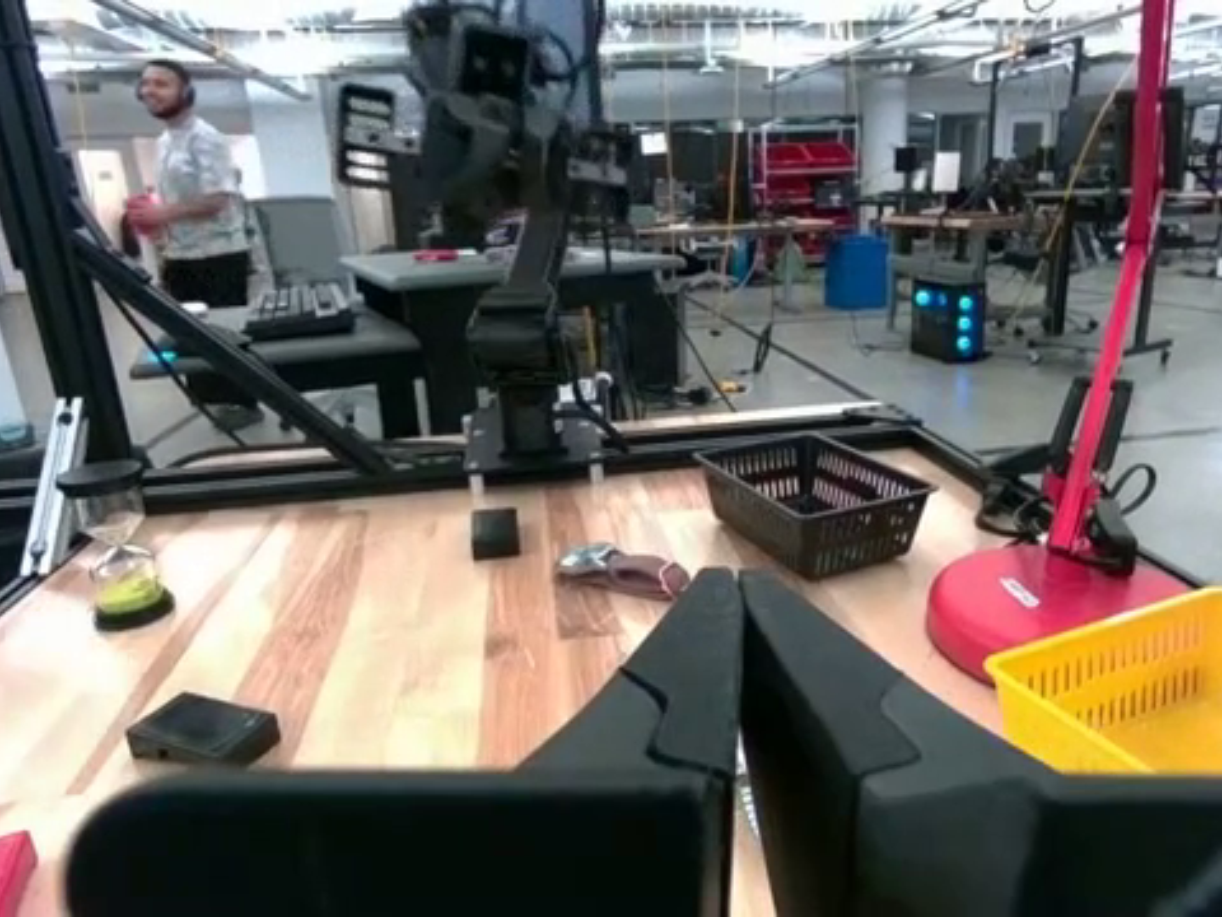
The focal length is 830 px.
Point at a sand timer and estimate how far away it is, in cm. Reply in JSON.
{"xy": [100, 485], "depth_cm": 49.6}
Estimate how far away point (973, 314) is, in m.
4.55
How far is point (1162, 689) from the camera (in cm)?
39.1
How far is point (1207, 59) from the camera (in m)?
4.66
